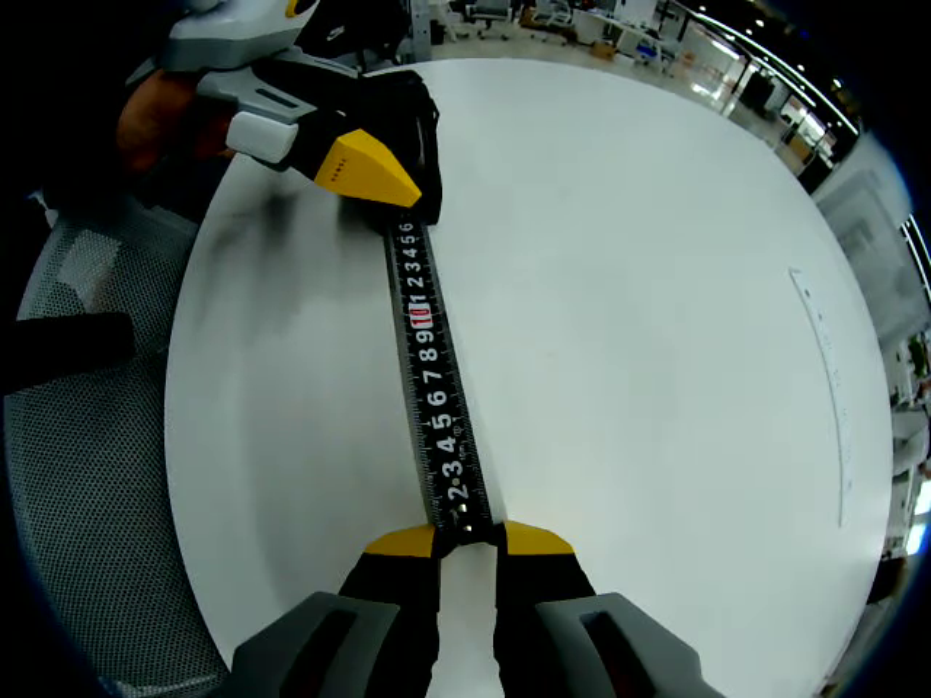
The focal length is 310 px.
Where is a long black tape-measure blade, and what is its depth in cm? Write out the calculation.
Location: (438, 410)
Opposite edges: (405, 387), (459, 376)
Size in the image = sqrt((459 - 405)**2 + (387 - 376)**2) = 55 px
Real size ~ 2.2 cm
Distance = focal length * real size / size in the image = 310 * 2.2 / 55 = 12.4 cm
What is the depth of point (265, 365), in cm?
14.5
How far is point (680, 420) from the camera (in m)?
0.141
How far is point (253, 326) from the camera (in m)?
0.152
